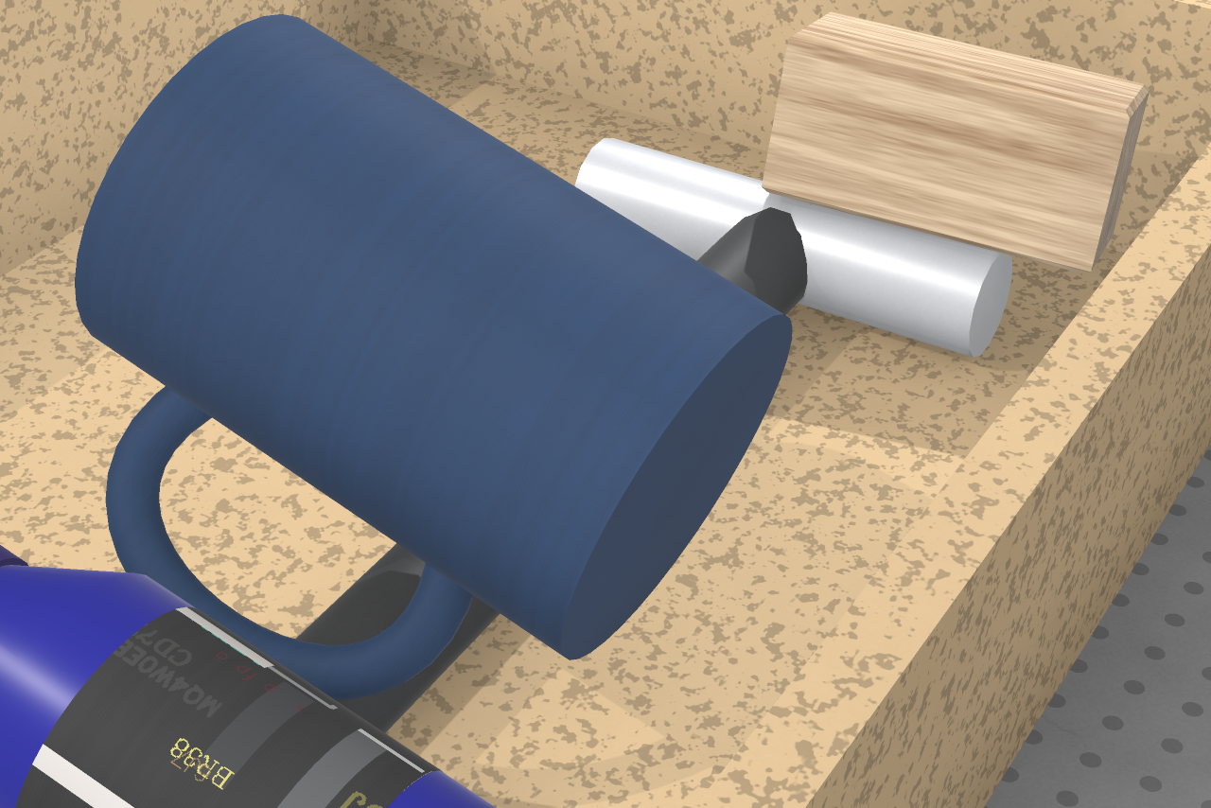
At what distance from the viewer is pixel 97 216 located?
1.227ft

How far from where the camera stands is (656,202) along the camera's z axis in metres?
0.55

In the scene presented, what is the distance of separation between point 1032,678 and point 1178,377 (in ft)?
0.25

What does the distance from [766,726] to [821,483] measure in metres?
0.17

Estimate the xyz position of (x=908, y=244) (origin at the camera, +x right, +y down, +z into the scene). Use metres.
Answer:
(0.073, -0.038, 0.520)

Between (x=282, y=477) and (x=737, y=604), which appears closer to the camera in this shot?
(x=737, y=604)

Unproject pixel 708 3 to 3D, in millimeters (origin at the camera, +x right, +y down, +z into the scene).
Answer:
(28, -110, 596)

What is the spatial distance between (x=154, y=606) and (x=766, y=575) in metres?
0.15

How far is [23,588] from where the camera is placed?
1.150 feet

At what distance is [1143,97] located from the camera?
1.681ft

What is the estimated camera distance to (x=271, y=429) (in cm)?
37.5

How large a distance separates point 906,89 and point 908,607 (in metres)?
0.20

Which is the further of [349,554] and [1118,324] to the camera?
[349,554]

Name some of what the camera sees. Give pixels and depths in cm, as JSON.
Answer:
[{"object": "block", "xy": [954, 139], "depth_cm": 50.9}]

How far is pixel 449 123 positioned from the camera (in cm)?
38.2

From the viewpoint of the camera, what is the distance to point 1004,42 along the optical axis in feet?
1.82

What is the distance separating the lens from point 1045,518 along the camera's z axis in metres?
0.38

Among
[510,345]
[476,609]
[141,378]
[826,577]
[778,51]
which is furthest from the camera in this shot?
[778,51]
